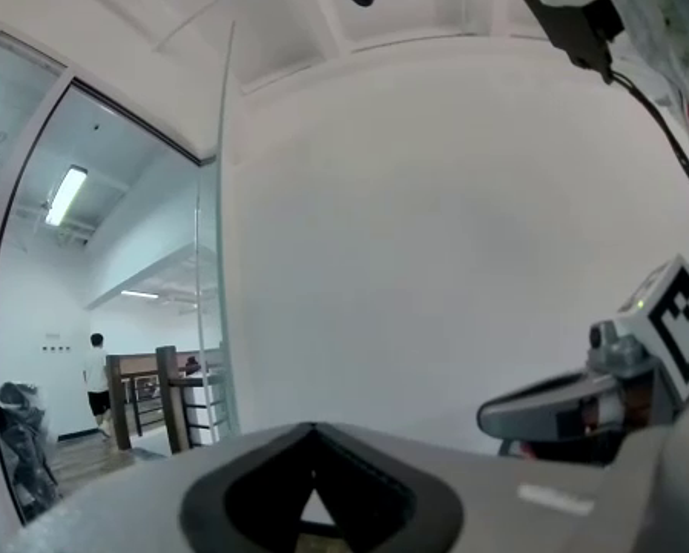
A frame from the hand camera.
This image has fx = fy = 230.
I need to know: is the surface at [115, 257] nearer the camera than the surface at [304, 114] is? True or false?
False
What's the distance from my viewpoint to the surface at [264, 320]?
Approx. 1.14 m
Can you tell if the surface at [155, 240] is more than 3 m away from the camera? True or false?
False
Estimate the camera's range to the surface at [177, 423].
Approx. 1.31 m
